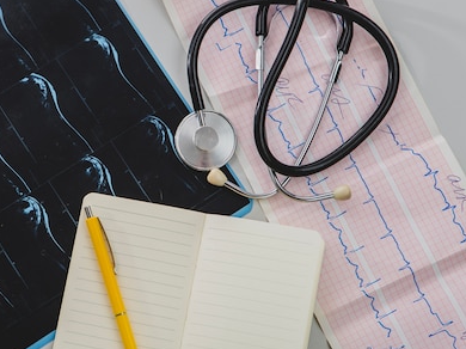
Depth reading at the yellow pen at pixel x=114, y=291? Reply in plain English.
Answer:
The z-distance from the camera to the yellow pen at pixel x=114, y=291 is 791 mm.
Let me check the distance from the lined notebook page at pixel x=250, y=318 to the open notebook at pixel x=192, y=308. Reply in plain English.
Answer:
Going straight from the lined notebook page at pixel x=250, y=318 to the open notebook at pixel x=192, y=308 covers 42 mm.
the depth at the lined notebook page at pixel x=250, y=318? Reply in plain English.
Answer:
From the viewpoint of this photo, the lined notebook page at pixel x=250, y=318 is 793 mm away.
